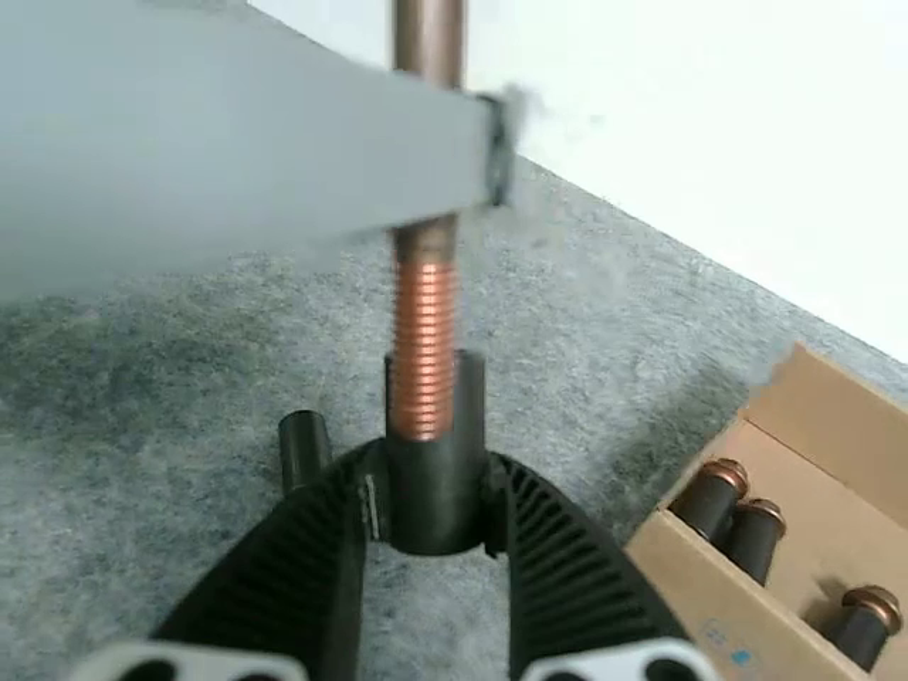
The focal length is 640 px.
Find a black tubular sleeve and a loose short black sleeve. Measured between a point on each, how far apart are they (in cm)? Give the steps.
Black tubular sleeve: pixel (427, 484), depth ≈ 10.6 cm
Loose short black sleeve: pixel (301, 447), depth ≈ 22.7 cm
Difference in the image plane ≈ 5.5 cm
Depth difference = 22.7 - 10.6 = 12.1 cm
Distance = √(difference in the image plane² + depth difference²) = √(5.5² + 12.1²) = 13.3 cm
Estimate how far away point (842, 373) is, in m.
0.29
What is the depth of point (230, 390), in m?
0.25
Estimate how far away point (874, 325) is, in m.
0.41
